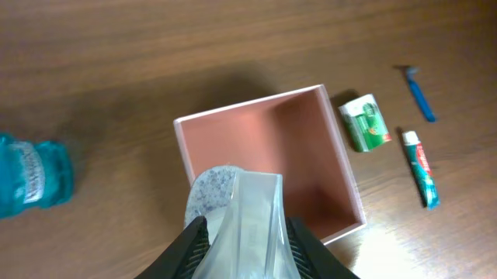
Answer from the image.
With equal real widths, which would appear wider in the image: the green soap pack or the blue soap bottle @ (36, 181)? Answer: The blue soap bottle
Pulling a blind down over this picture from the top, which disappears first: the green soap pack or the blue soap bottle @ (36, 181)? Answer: The green soap pack
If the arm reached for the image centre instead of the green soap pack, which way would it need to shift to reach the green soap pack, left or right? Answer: Right
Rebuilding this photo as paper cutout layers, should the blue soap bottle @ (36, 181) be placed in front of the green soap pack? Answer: Yes
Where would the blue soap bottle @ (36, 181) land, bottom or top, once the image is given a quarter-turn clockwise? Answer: Top
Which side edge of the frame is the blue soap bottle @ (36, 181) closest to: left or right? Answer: Left
